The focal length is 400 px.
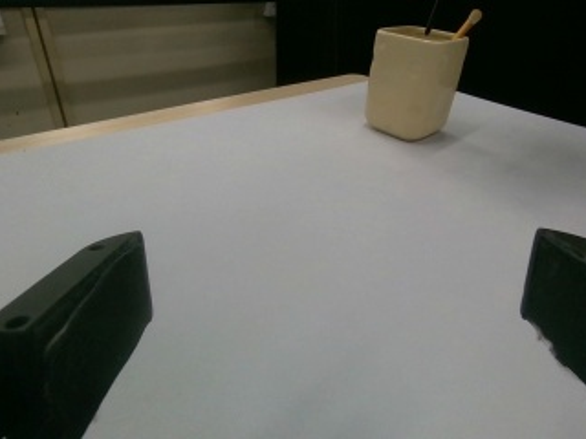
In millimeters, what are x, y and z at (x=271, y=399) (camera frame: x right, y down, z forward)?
(-10, 86, 189)

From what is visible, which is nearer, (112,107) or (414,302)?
(414,302)

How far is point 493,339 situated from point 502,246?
0.102 meters

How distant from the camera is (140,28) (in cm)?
143.7

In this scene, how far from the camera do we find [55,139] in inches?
18.38

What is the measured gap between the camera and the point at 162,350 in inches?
8.19

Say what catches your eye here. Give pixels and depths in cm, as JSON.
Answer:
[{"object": "cream cup", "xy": [414, 83], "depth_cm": 42.0}, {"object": "wooden stick", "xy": [467, 22], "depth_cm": 43.0}]

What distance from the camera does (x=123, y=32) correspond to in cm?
140.6

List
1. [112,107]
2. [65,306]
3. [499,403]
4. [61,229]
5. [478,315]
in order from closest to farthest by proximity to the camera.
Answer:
1. [65,306]
2. [499,403]
3. [478,315]
4. [61,229]
5. [112,107]

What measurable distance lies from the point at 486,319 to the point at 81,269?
233 millimetres

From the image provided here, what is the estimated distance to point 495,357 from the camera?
21.5cm

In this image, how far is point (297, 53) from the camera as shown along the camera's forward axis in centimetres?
144.4

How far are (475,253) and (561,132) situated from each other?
346 millimetres

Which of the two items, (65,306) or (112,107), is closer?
(65,306)

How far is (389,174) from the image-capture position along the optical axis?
0.389m

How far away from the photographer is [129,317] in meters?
0.083

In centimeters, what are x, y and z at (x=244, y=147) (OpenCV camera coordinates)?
(-5.2, -7.7, 42.4)
